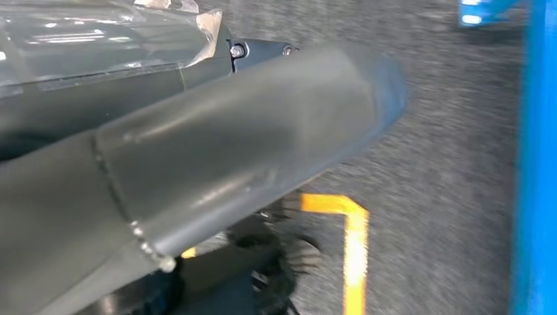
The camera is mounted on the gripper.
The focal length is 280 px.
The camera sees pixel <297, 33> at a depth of 226 millimetres.
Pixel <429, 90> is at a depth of 212 millimetres.
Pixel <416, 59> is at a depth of 210 millimetres.
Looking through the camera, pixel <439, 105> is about 212 millimetres away.
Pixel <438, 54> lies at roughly 206 millimetres from the camera.
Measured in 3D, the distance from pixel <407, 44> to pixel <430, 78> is 30 millimetres.
